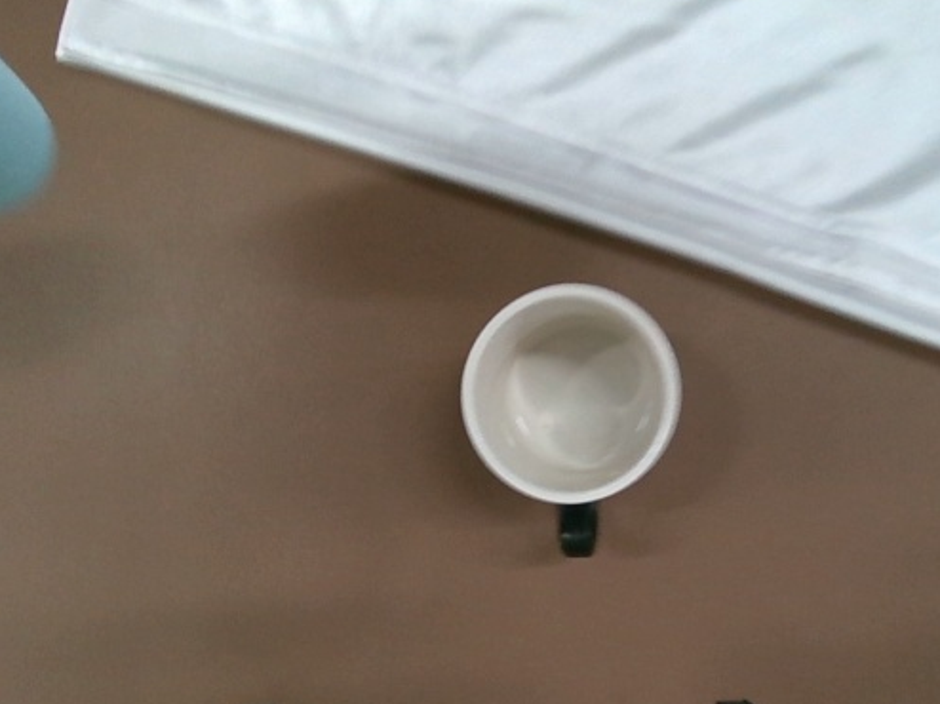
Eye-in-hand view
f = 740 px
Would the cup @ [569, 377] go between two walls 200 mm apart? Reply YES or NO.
YES
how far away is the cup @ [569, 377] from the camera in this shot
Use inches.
approx. 15.4 in
